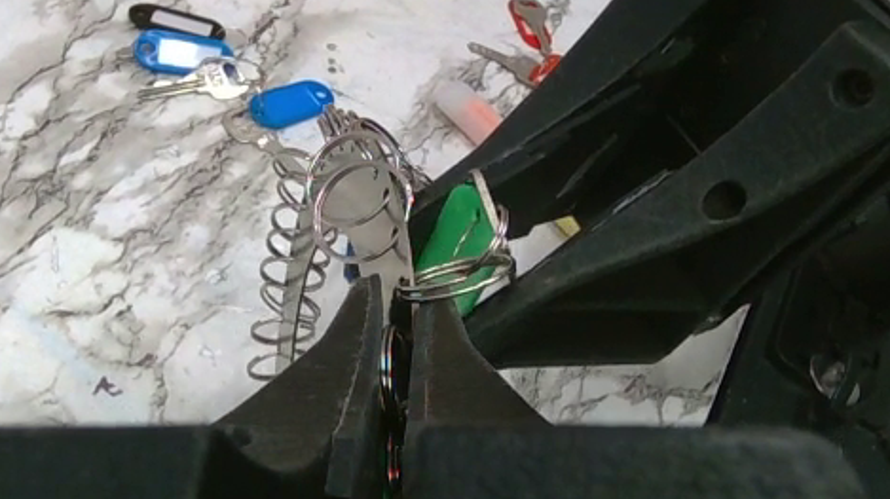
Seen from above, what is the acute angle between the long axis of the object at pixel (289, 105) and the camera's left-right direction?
~43°
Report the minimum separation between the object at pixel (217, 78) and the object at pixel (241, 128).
~9 millimeters
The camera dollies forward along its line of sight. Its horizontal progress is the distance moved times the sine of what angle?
~39°
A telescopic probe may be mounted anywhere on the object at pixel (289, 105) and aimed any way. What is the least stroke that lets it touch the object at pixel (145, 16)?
~44 millimeters
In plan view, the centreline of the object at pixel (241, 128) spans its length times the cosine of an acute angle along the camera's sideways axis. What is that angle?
~34°
